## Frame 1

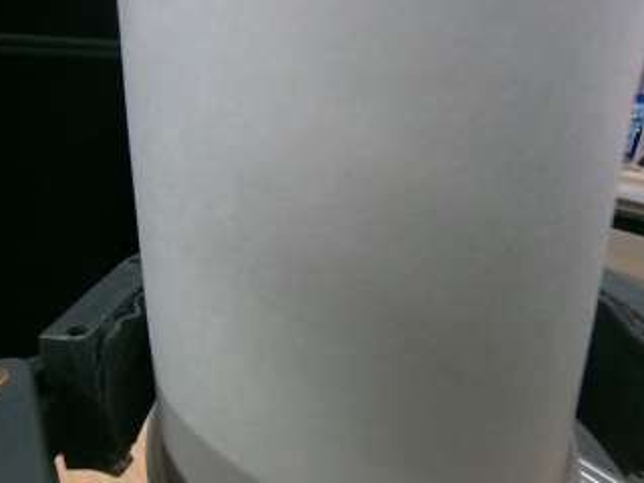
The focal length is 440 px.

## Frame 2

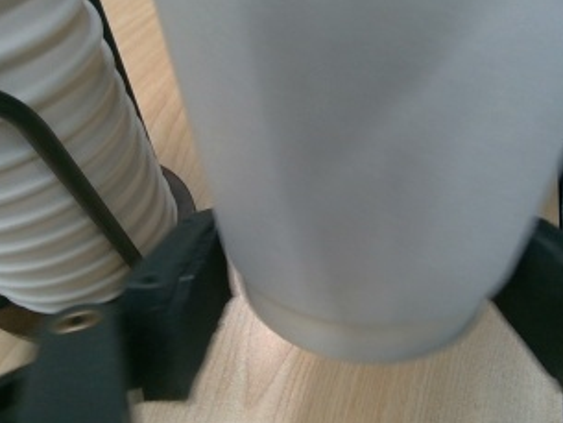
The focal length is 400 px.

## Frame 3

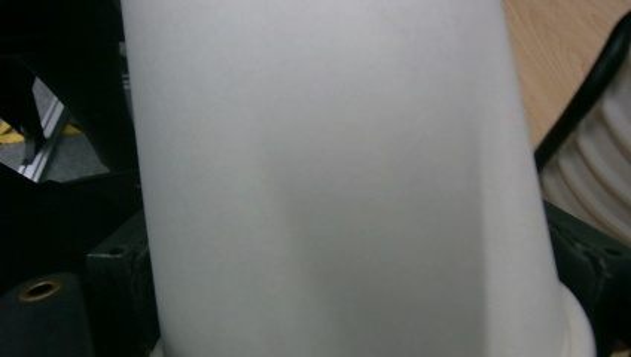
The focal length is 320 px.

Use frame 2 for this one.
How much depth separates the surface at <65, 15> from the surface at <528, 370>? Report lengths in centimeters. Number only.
5.6
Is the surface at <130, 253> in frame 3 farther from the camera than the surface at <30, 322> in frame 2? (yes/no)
no
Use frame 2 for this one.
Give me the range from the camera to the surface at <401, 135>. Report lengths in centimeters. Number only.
5.4
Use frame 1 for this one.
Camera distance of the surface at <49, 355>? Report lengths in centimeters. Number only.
6.2
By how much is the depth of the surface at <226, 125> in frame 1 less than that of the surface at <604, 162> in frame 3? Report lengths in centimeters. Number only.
5.6
